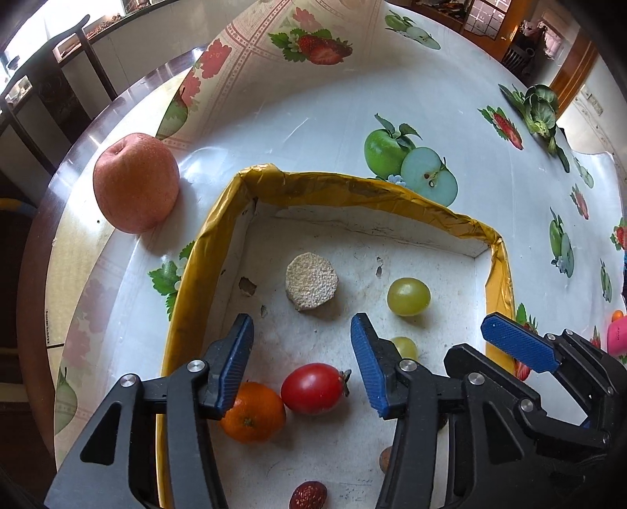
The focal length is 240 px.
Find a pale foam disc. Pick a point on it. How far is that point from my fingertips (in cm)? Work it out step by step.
Where the fingertips would meet: at (301, 319), depth ~ 13.1 cm
Pale foam disc: at (312, 287), depth ~ 13.2 cm
Forward = object depth - fingertip depth = 13.2 - 13.1 = 0.1 cm
Right of the fingertips ~ 0.6 cm
Down from the fingertips ~ -1.8 cm
Distance = sqrt(forward**2 + right**2 + down**2) = sqrt(0.1**2 + 0.6**2 + (-1.8)**2) = 1.9 cm
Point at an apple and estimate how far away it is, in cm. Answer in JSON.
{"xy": [135, 182], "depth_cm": 12.2}
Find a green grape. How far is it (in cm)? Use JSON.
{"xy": [408, 296], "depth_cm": 13.1}
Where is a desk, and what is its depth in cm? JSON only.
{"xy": [314, 118], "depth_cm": 18.6}
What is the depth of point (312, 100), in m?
0.189
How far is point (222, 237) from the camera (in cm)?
11.7
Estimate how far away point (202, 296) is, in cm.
10.8
